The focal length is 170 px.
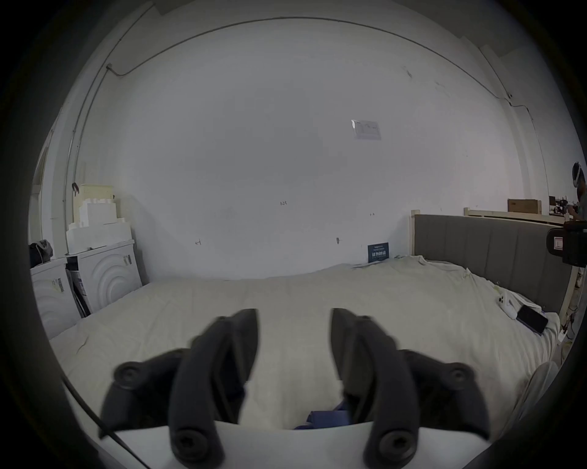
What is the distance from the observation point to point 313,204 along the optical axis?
3.696 feet

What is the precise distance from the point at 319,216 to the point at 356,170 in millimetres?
426

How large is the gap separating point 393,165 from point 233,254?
4.400 ft

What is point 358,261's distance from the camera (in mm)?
1179

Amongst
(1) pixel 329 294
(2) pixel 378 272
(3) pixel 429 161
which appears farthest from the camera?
(3) pixel 429 161

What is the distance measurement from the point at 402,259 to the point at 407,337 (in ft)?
2.59

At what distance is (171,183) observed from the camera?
1069 mm

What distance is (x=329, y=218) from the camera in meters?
1.14

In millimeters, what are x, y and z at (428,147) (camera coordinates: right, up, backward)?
(1184, 770, -1091)

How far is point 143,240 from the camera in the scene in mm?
1112

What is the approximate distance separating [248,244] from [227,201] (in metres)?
0.33

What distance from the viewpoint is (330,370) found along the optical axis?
33.8 cm

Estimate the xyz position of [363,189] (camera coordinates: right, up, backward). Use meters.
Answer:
(0.489, 0.318, -1.125)

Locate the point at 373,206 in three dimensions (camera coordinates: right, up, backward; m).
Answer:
(0.562, 0.201, -1.141)

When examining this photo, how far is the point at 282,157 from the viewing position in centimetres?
108.2

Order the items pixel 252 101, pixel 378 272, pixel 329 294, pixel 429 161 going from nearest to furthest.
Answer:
1. pixel 329 294
2. pixel 378 272
3. pixel 252 101
4. pixel 429 161

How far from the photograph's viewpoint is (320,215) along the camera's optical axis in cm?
113.5

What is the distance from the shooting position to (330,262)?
1.17m

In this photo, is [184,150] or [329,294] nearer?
[329,294]

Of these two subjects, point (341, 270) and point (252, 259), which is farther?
point (252, 259)

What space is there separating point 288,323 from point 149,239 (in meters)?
1.33

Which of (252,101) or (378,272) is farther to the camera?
(252,101)

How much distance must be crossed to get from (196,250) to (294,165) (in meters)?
0.92
